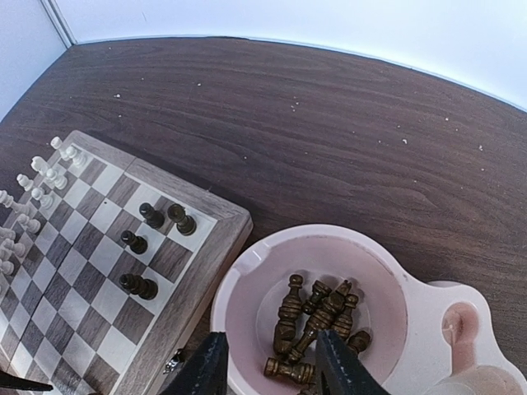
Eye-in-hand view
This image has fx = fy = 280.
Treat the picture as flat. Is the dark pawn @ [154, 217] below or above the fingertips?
Above.
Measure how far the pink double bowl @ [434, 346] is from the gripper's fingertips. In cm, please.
Around 12.9 centimetres.
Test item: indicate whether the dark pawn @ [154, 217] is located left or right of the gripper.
Left.
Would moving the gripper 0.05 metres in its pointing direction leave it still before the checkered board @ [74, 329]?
Yes.
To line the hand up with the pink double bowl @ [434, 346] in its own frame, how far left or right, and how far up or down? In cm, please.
10.9 centimetres right and 6.2 centimetres down.
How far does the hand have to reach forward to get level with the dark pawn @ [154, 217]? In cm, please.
Around 13.3 centimetres.
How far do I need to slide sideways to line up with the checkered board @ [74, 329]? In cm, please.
17.3 centimetres left.
